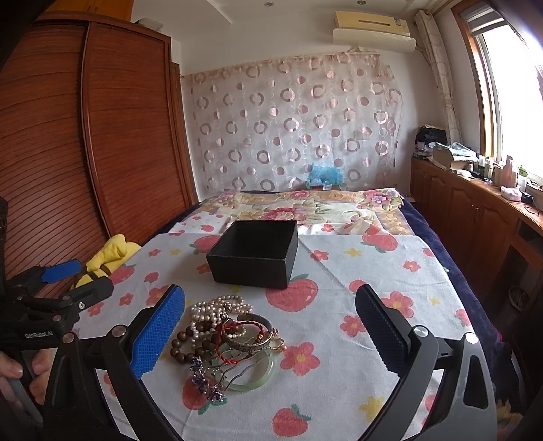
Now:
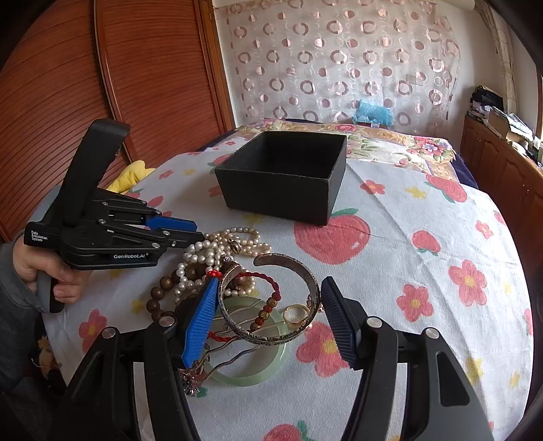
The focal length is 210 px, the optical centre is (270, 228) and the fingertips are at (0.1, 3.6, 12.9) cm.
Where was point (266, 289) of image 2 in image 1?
[254, 331]
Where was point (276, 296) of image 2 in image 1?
[262, 333]
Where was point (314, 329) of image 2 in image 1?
[288, 350]
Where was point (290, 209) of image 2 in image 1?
[261, 281]
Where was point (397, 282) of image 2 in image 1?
[339, 315]
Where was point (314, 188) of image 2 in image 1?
[276, 266]
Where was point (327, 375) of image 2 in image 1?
[302, 374]
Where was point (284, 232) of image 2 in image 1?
[259, 295]
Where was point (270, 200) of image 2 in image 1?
[247, 276]
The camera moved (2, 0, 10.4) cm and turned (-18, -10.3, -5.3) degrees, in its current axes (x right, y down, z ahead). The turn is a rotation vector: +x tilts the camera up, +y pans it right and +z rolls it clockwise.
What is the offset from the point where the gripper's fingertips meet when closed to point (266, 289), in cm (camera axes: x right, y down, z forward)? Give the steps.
Match in image 1: (254, 331)
Lens distortion: too large to triangulate
Depth by eye ≈ 16.9 cm
Right of the camera ≈ -0.4 cm
Down from the camera ≈ 5.1 cm
Offset = (right, down, depth) − fingertips = (-0.4, 5.1, 16.9) − (0.1, 3.6, 12.9) = (-0.5, 1.5, 4.0) cm
Would closing now pinch that exact spot? no
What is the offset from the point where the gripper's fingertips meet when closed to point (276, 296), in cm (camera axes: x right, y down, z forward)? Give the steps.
Match in image 1: (262, 333)
Lens distortion: too large to triangulate
Depth by eye ≈ 13.8 cm
Right of the camera = (x − centre x) × depth ÷ focal length = (276 − 270) × 13.8 ÷ 210 = 0.4 cm
Down from the camera = (y − centre y) × depth ÷ focal length = (296 − 228) × 13.8 ÷ 210 = 4.5 cm
Offset = (right, down, depth) − fingertips = (0.4, 4.5, 13.8) − (0.1, 3.6, 12.9) = (0.3, 0.9, 0.9) cm
Would closing now pinch that exact spot? maybe
